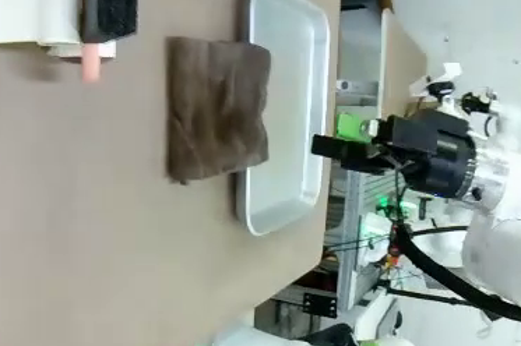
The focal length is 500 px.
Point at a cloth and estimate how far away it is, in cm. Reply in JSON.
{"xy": [217, 77], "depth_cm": 55.9}
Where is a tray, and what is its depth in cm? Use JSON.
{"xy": [278, 191], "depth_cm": 80.9}
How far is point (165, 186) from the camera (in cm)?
54.7
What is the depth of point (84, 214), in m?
0.447
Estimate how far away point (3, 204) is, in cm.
36.6
